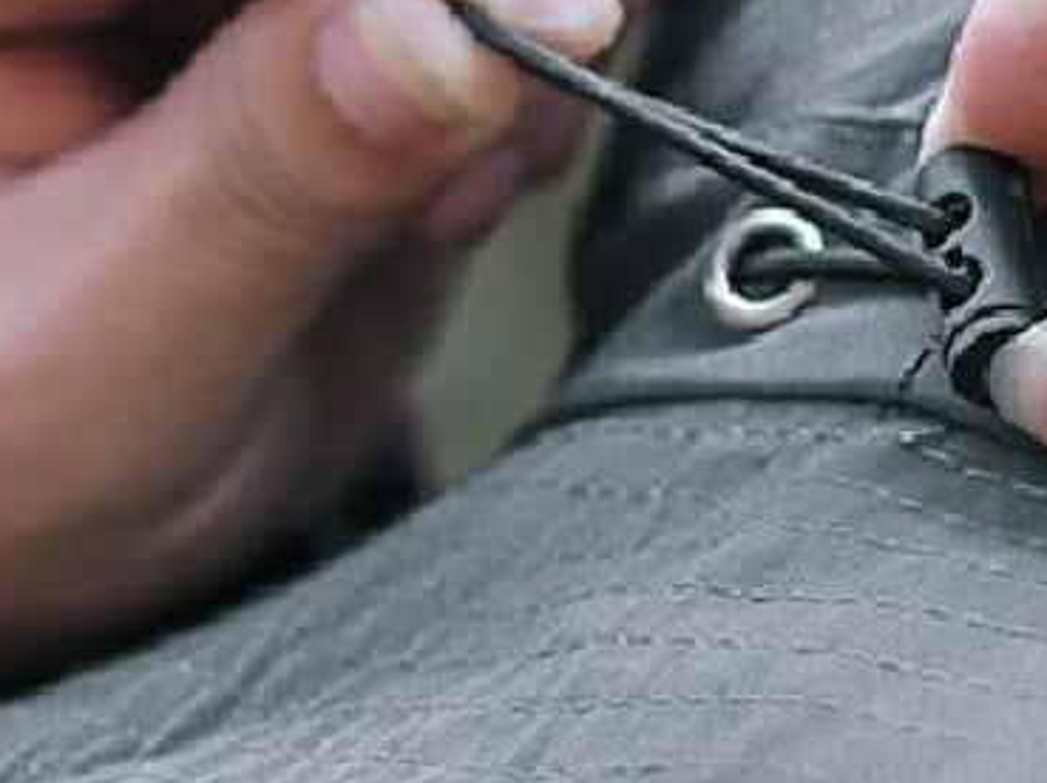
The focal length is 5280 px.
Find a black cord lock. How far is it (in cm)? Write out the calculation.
Position in the image: (983, 259)
Opposite edges: (980, 151), (988, 401)
Size in pixels = sqrt((988 - 980)^2 + (401 - 151)^2) = 250 px
Actual size ≈ 2.1 cm
Depth = focal length * actual size / size in pixels = 5280 * 2.1 / 250 = 44.4 cm
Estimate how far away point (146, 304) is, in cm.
52.6
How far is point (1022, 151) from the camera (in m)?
0.448
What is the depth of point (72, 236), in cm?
53.1
